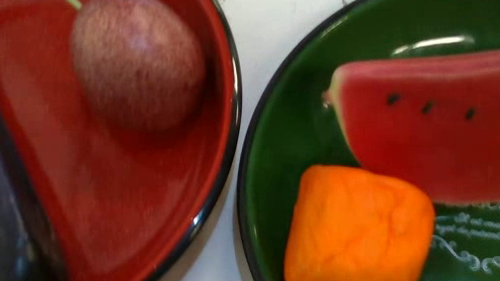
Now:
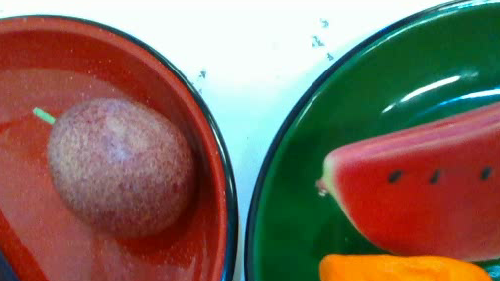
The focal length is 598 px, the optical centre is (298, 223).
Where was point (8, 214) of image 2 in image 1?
[16, 94]
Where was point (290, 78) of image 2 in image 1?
[304, 17]
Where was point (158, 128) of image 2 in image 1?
[180, 27]
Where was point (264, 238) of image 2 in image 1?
[260, 149]
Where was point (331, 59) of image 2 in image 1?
[345, 2]
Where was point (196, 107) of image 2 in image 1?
[217, 20]
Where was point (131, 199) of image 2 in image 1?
[145, 88]
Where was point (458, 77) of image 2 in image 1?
[458, 42]
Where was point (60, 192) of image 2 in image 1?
[77, 71]
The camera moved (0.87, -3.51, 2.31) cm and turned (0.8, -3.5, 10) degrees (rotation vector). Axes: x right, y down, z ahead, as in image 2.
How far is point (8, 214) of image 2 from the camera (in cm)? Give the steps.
Match in image 1: (16, 94)
Lens distortion: small
With the camera's turn undone = (16, 94) rotated by (-0.8, 3.5, -10) degrees = (43, 152)
Disparity in y = 152 − 214 = -62 px
Pixels from centre = 152 − 223 = -71 px
Depth = (focal length × move down − pixels from centre × move ahead) / disparity = (598 × (-3.51) − (-71) × 2.31) / (-62) = (-2098.98 − (-164.01)) / (-62) = -1934.97 / (-62) = 31.2 cm
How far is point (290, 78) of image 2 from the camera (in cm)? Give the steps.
Match in image 1: (304, 17)
Lens distortion: small
With the camera's turn undone = (304, 17) rotated by (-0.8, 3.5, -10) degrees = (305, 25)
Disparity in y = 25 − 78 = -53 px
Pixels from centre = 25 − 223 = -198 px
Depth = (focal length × move down − pixels from centre × move ahead) / disparity = (598 × (-3.51) − (-198) × 2.31) / (-53) = (-2098.98 − (-457.38)) / (-53) = -1641.6 / (-53) = 31.0 cm
